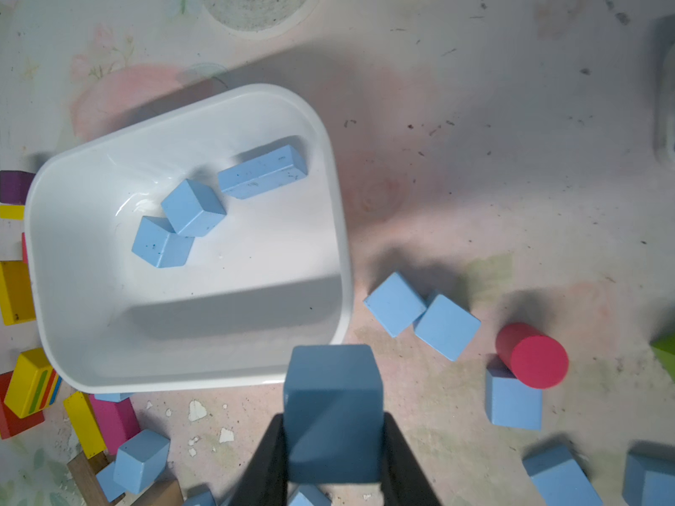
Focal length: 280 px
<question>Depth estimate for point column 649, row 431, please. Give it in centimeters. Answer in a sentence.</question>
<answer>The range from the camera to point column 649, row 431 is 18.2 centimeters.</answer>
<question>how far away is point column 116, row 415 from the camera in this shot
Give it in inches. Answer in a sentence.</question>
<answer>The camera is separated from point column 116, row 415 by 10.0 inches.</answer>
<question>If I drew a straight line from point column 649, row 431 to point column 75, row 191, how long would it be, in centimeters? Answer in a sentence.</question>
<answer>distance from point column 649, row 431 to point column 75, row 191 is roughly 43.7 centimeters</answer>
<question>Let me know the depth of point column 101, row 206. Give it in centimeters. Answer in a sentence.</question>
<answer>The estimated depth of point column 101, row 206 from the camera is 24.8 centimeters.</answer>
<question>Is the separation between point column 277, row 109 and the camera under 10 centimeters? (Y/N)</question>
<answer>N</answer>
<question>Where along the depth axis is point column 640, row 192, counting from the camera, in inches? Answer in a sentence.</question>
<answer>Point column 640, row 192 is at a depth of 7.2 inches.</answer>
